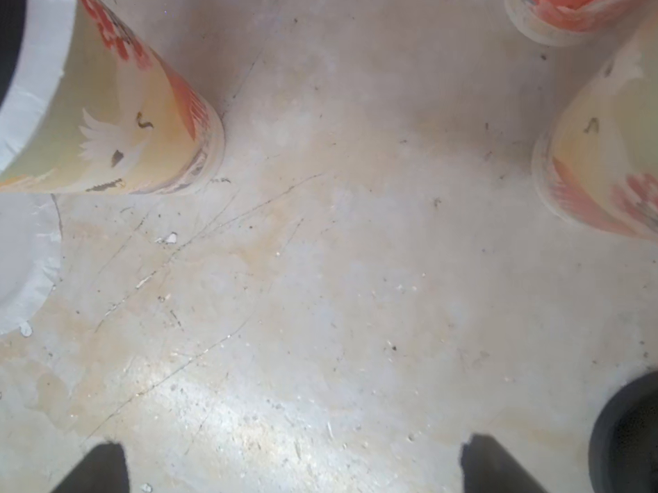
Guess how far pixel (151, 416) is from the lens. Report lengths in inches.
11 inches

Kindly provide the distance between pixel (324, 293) and pixel (151, 416). Report lengths in inches.
5 inches

What's the range from the camera to pixel (87, 100)? Report lengths in inches.
6 inches

Estimate depth: pixel (547, 253). Report lengths in inches.
10 inches

Quick check: how far is pixel (560, 382) from pixel (199, 382)? Report lengths in inches.
8 inches

Please tell me the depth of pixel (560, 382) as seen from the camera. Report lengths in inches.
10 inches

Estimate depth: pixel (199, 382). Report lengths in inches.
11 inches

please estimate depth for pixel (21, 398)
Report lengths in inches.
12 inches

